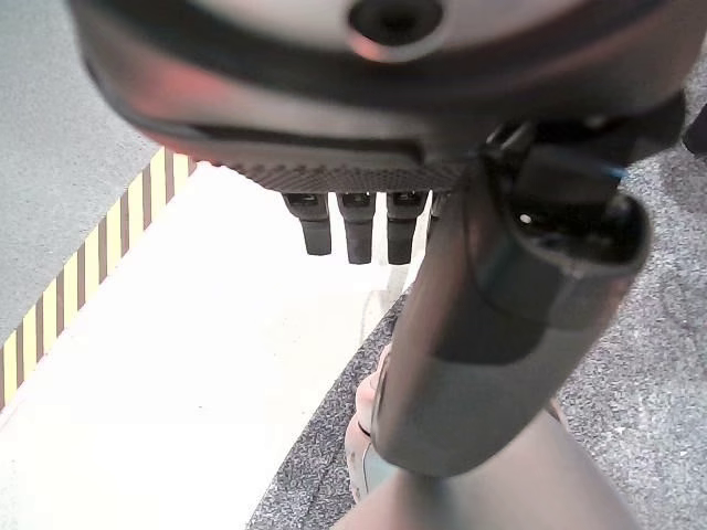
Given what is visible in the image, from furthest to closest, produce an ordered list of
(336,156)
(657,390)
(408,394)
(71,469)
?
(71,469) → (657,390) → (408,394) → (336,156)

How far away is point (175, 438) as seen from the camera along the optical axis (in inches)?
21.53

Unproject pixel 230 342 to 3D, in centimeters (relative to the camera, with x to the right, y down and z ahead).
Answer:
(-22.8, 10.3, 54.8)

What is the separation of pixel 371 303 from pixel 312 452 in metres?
0.247

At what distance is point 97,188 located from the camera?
1.962 feet

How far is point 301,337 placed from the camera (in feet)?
1.756

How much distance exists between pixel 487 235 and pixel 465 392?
0.038 metres

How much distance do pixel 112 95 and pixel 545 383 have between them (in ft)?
0.308

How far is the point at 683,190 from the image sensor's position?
1.574 ft

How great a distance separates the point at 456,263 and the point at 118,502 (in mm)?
750

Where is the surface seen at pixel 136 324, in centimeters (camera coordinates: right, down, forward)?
(-39.6, 7.5, 56.9)

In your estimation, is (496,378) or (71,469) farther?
(71,469)

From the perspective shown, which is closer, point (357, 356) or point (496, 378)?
point (496, 378)

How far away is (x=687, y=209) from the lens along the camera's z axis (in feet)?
1.566

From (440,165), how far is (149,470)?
0.697 metres

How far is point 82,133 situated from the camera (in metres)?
0.608

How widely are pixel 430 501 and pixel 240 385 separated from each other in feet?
1.651

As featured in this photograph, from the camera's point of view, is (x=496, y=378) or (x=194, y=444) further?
(x=194, y=444)

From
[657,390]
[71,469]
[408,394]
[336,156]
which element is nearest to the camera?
[336,156]

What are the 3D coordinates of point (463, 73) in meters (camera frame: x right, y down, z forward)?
(0.013, -0.029, 0.047)

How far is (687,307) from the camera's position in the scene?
47.0cm

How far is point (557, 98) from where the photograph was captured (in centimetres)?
4.8

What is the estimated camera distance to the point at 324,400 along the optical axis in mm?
524
